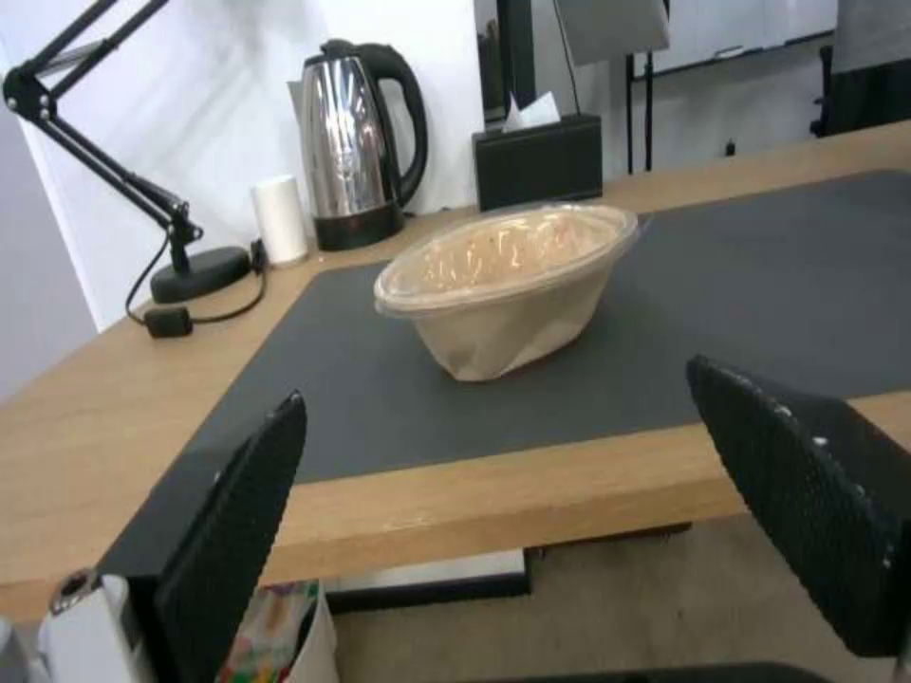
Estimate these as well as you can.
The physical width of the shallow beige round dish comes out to 17 centimetres.
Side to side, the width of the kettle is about 20 centimetres.
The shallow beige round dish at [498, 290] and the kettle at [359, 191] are 49 centimetres apart.
